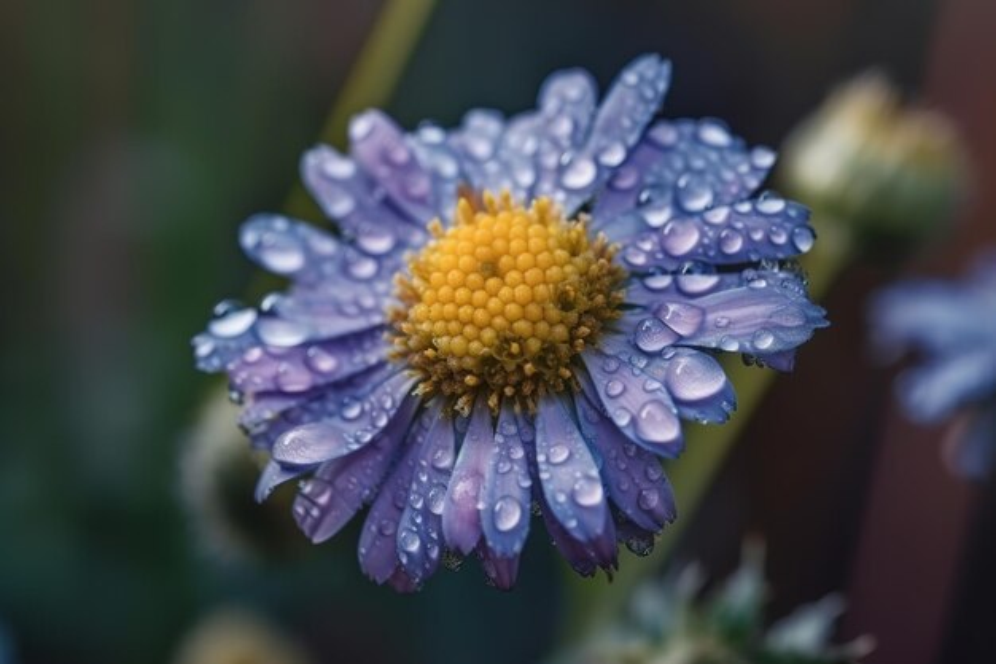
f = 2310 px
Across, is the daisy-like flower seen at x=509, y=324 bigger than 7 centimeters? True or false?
false
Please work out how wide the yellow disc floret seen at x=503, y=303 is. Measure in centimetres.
1.2 centimeters
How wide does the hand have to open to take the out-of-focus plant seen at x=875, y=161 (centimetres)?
1.2 centimeters
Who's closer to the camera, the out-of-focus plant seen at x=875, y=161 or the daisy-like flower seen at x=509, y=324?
the daisy-like flower
